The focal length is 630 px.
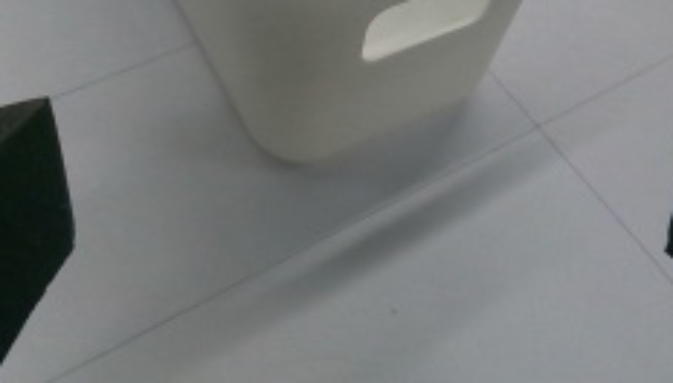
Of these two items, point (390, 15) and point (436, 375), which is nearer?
point (436, 375)

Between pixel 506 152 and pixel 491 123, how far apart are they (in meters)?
0.012

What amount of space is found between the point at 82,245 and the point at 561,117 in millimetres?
168

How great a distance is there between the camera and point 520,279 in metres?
0.196

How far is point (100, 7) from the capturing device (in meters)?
0.239

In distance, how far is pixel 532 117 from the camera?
0.227m

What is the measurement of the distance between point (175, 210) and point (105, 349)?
0.154 feet

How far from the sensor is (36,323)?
0.180 meters

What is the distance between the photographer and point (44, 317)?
18.1cm

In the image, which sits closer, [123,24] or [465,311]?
[465,311]

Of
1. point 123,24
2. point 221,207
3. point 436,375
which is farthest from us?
point 123,24

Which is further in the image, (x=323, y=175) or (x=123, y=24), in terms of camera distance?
(x=123, y=24)

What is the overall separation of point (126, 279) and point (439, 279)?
0.311 ft

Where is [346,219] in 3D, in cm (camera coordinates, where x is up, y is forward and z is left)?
(-0.9, 20.3, -0.3)

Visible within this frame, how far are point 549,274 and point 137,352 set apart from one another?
12.6 cm

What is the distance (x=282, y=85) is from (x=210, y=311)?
0.230 feet

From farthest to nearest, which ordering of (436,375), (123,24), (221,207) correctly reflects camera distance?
(123,24) → (221,207) → (436,375)

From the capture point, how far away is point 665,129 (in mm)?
228

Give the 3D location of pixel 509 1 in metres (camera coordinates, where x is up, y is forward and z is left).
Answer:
(0.053, 0.174, -0.048)

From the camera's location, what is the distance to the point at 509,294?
0.194m

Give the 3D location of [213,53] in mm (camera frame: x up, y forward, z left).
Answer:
(47, 212, 42)

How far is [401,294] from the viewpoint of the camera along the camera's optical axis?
192mm

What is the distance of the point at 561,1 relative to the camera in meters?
0.255
